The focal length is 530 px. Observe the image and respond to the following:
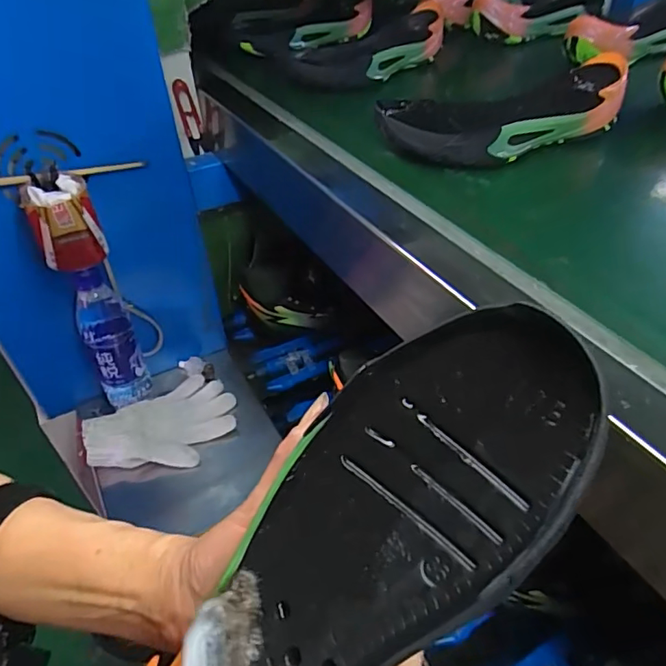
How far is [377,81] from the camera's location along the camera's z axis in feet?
2.026

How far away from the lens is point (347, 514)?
22.3 centimetres

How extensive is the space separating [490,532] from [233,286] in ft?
2.437

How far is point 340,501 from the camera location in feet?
0.738

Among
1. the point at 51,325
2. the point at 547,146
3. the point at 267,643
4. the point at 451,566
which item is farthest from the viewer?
the point at 51,325

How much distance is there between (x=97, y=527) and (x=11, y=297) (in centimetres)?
47.5

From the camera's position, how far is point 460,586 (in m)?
0.190

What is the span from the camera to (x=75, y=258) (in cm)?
57.4

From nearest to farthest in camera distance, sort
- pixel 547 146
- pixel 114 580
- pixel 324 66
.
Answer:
pixel 114 580, pixel 547 146, pixel 324 66

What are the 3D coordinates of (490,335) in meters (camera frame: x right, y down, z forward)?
(0.060, 0.001, 0.201)

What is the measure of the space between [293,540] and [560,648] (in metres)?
0.466

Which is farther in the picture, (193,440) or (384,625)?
(193,440)

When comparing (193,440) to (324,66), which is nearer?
(324,66)

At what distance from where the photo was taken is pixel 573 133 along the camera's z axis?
0.485m

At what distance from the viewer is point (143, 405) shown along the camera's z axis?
2.392ft

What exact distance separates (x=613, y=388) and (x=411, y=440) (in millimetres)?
120

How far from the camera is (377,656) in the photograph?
0.191 metres

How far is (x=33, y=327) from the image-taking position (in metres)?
0.679

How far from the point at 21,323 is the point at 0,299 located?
0.042 m

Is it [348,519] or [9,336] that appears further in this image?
[9,336]

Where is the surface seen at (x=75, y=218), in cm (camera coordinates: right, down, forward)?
(-26.7, -11.9, 54.5)

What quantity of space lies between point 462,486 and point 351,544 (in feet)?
0.176

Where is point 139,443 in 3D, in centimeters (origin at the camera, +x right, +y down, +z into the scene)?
(-25.1, 14.4, 68.3)
